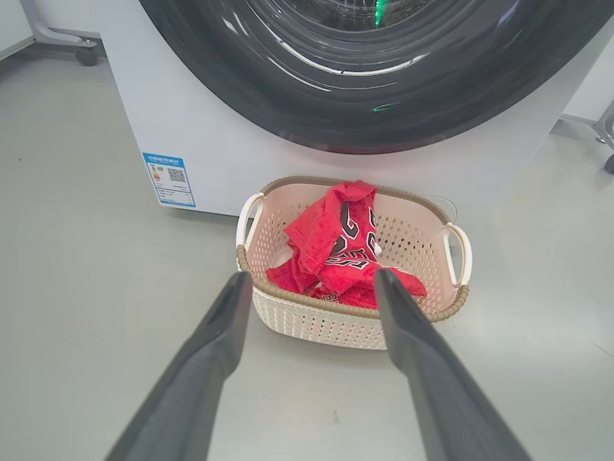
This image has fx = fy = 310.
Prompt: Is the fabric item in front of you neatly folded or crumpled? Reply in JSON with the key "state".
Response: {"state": "crumpled"}

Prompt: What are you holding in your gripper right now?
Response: Nothing

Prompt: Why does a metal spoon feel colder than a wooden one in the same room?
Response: Metal conducts heat away from your hand faster than wood does.

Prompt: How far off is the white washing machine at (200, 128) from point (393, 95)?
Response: 10.0 inches

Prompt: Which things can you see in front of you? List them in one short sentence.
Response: I can see a white washing machine with a dark round door, a blue and white label, and a cream basket with red clothing in it on a grey floor.

